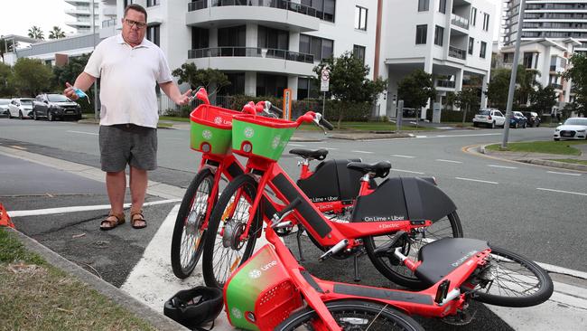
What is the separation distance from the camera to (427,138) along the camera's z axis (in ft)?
79.7

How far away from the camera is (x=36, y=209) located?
518 cm

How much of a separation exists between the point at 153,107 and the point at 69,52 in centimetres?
6247

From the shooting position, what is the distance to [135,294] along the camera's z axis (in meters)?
3.19

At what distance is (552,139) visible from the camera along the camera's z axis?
2853 centimetres

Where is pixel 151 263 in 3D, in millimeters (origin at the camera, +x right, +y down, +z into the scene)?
(-1189, 819, 3773)

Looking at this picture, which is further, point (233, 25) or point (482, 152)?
point (233, 25)

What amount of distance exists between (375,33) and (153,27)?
19.6 meters

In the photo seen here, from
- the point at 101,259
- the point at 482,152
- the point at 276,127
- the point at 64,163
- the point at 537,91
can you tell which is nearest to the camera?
the point at 276,127

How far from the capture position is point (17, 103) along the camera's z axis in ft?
105

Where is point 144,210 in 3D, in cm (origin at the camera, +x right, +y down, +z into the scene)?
(-180, 54, 545)

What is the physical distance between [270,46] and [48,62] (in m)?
43.8

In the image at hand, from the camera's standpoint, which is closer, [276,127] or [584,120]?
[276,127]

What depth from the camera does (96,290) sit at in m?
2.82

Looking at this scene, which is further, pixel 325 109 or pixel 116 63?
pixel 325 109

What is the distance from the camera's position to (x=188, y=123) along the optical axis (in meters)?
28.5

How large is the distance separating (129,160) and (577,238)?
507 centimetres

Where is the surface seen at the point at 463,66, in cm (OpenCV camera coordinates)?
(1793, -1041, 4753)

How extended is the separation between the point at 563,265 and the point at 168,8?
34125 millimetres

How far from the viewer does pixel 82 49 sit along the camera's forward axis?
55531 mm

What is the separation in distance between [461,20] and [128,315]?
161 ft

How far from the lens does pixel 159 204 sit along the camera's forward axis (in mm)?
5777

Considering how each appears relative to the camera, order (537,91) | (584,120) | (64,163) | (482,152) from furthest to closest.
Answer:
1. (537,91)
2. (584,120)
3. (482,152)
4. (64,163)
